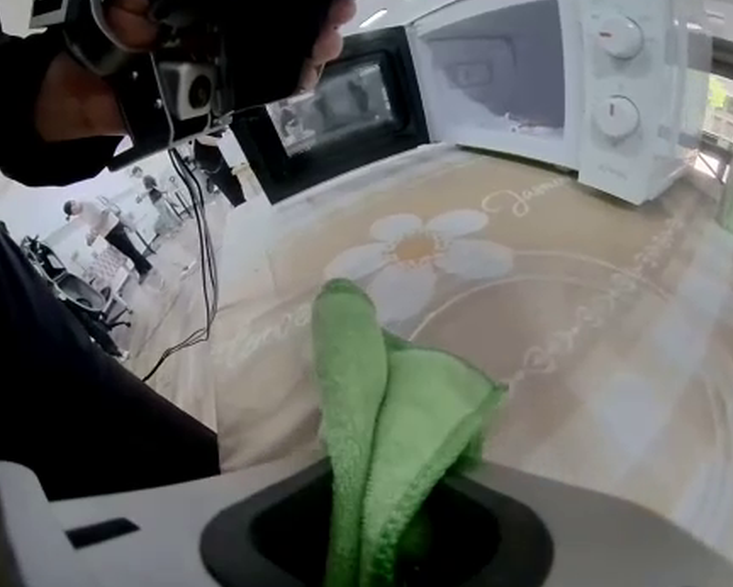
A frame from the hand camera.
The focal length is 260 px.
camera depth of the folded green cloth seen at (x=382, y=419) - 0.090 m
camera depth of the spot at pixel (x=504, y=99) - 0.484 m
camera depth of the spot at pixel (x=445, y=267) - 0.218 m
camera depth of the spot at pixel (x=258, y=464) - 0.135 m
camera depth of the spot at pixel (x=148, y=221) - 3.977 m
